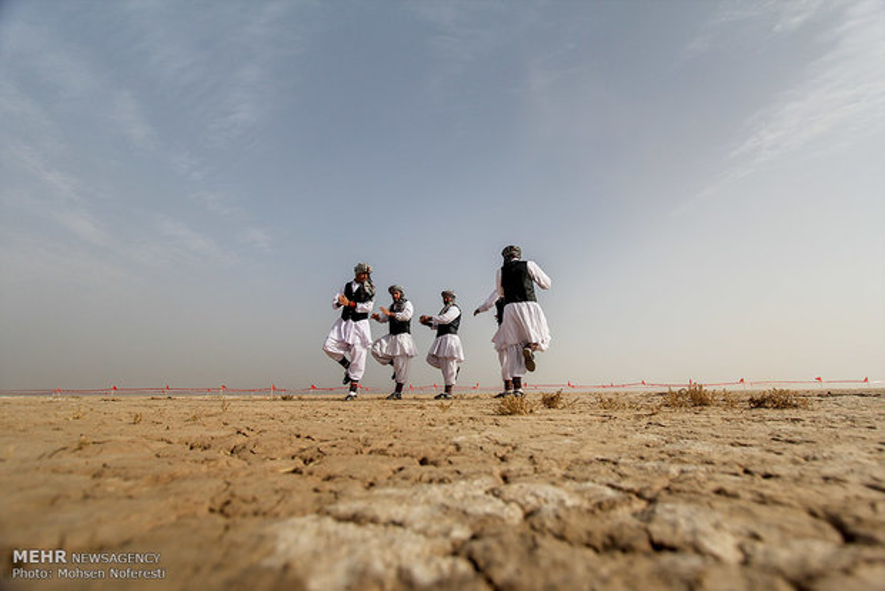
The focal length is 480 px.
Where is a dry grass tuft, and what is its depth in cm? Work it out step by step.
Location: (777, 400)
Endpoints: (750, 400), (807, 401)
Size in the image = sqrt((807 - 750)^2 + (401 - 400)^2) = 57 px
True size: about 45.8 cm
Distance from the camera = focal length * true size / size in the image = 480 * 45.8 / 57 = 385.7 cm
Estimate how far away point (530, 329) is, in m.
5.647
